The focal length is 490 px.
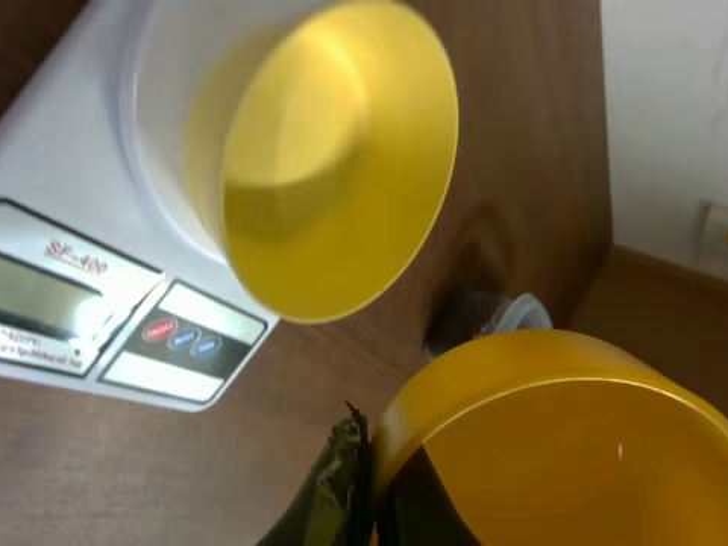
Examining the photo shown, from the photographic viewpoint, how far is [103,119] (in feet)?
0.56

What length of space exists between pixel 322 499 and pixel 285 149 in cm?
16.9

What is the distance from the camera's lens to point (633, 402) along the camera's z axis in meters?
0.09

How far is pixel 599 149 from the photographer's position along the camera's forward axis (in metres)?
0.64

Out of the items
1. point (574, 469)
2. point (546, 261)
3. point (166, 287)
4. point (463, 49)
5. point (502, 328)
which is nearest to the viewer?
point (574, 469)

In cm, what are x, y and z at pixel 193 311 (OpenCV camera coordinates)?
(-7.9, 1.8, 23.1)

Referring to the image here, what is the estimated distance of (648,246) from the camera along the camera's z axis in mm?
842

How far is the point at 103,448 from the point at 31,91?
0.567 ft

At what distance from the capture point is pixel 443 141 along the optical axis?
21.8 centimetres

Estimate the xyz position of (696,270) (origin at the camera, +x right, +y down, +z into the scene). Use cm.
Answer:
(57.4, -0.4, 81.8)

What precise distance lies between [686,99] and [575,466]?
0.57 metres

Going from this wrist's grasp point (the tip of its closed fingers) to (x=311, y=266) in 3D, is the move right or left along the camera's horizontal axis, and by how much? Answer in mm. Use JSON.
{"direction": "left", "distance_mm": 27}

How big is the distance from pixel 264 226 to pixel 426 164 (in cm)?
7.9

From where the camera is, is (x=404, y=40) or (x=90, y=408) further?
(x=90, y=408)

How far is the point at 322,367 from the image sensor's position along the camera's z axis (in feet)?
1.19

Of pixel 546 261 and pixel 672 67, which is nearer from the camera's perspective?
pixel 672 67

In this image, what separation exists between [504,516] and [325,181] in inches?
6.61

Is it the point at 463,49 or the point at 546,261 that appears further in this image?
the point at 546,261

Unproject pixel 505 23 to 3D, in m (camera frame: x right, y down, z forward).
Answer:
(0.109, -0.191, 0.370)

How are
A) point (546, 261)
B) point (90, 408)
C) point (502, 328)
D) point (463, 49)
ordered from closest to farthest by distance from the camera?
point (90, 408)
point (463, 49)
point (502, 328)
point (546, 261)

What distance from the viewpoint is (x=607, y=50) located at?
521mm

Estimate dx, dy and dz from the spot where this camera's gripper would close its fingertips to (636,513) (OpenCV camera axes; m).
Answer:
(0.052, 0.015, 0.001)

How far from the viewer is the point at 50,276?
181 mm

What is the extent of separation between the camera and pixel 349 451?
7.8 cm

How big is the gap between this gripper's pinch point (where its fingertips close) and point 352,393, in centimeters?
31.9

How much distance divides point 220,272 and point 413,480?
180 millimetres

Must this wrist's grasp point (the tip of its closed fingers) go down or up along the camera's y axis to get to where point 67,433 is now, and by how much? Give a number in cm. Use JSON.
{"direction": "down", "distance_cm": 4.0}
